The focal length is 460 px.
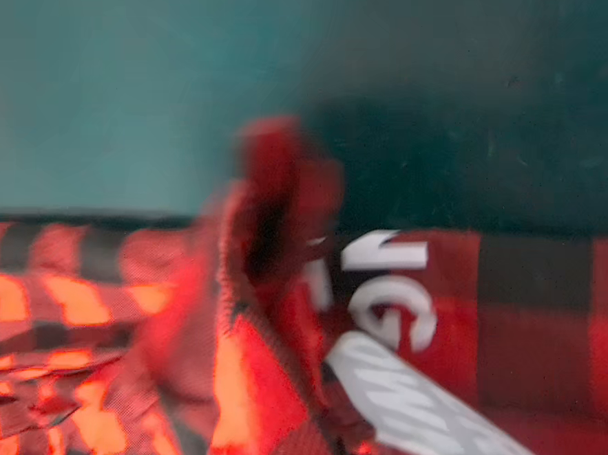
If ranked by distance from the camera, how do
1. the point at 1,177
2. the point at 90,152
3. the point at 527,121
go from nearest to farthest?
1. the point at 527,121
2. the point at 90,152
3. the point at 1,177

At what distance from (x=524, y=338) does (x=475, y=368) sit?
0.074 ft

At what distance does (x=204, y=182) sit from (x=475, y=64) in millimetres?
145

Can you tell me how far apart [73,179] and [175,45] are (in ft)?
0.40

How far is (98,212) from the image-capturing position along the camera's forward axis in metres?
0.29

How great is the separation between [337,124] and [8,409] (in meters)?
0.36

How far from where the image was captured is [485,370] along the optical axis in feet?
0.64

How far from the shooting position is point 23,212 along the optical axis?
32.8 cm

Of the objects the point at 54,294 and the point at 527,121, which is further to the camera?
the point at 54,294

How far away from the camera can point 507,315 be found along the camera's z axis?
187mm

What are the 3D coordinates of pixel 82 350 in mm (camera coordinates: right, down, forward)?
(-143, 73, 301)

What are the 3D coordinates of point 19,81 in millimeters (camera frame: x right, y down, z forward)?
(-186, -90, 286)

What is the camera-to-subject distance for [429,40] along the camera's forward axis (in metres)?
0.18

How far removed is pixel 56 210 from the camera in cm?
31.0

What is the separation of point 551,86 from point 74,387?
1.042ft

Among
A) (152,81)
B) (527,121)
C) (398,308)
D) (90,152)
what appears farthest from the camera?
(90,152)

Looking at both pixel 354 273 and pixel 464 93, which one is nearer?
pixel 464 93

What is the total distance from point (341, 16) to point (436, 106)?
2.10 inches

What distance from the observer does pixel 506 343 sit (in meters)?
0.19

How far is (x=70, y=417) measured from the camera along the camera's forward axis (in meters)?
0.33

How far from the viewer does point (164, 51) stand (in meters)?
0.23

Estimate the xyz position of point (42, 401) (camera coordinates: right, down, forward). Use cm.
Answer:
(-19.3, 11.8, 34.7)

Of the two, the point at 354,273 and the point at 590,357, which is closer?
the point at 590,357
